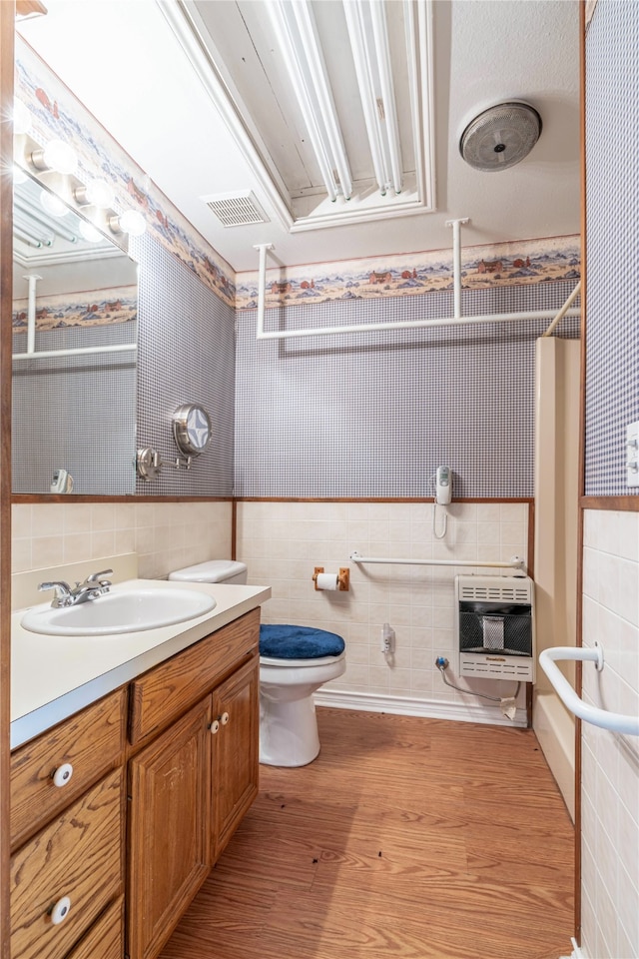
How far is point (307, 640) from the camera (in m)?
2.012
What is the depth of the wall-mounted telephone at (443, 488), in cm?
243.4
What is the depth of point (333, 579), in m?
2.588
